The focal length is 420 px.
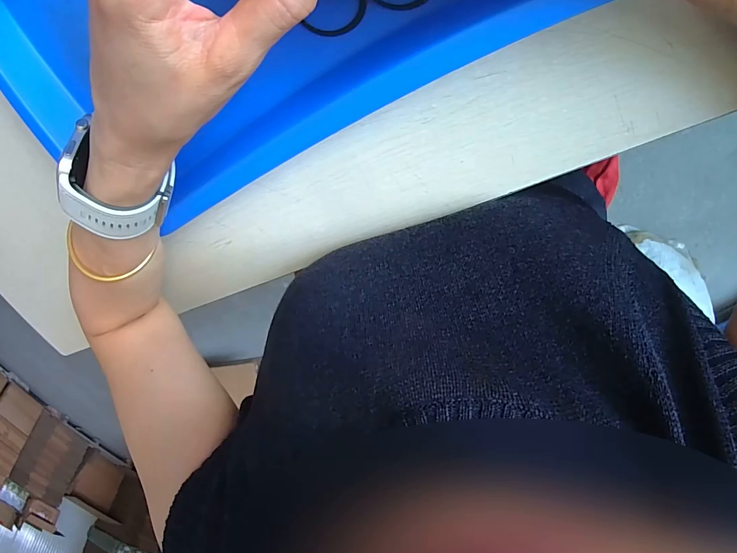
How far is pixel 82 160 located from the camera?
16.5cm

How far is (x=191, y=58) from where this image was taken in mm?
112

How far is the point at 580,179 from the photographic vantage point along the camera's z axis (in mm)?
358

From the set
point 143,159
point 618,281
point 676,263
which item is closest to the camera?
point 143,159

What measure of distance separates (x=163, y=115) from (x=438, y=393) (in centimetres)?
15.3

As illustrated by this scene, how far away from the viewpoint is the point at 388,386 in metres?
0.18

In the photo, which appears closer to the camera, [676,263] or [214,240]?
[214,240]

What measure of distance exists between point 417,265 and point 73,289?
23.8 centimetres

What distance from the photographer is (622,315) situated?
0.16 m

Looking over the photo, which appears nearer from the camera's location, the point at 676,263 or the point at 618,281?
the point at 618,281

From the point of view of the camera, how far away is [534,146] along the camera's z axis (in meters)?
0.21

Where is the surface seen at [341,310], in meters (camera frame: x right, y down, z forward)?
(-0.014, 0.018, 0.223)

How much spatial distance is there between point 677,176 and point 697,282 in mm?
300

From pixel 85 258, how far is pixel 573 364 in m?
0.27

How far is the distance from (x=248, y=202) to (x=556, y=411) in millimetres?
223

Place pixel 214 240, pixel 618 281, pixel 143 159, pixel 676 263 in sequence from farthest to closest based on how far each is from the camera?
1. pixel 676 263
2. pixel 214 240
3. pixel 618 281
4. pixel 143 159

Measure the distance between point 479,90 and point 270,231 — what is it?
16.8 cm

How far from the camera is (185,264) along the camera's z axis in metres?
0.32

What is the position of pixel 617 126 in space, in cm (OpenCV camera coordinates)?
(14.1, -8.1, 19.1)

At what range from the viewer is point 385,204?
10.05 inches

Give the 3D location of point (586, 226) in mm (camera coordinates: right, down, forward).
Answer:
(122, -26, 207)

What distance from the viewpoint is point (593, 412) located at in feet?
0.47
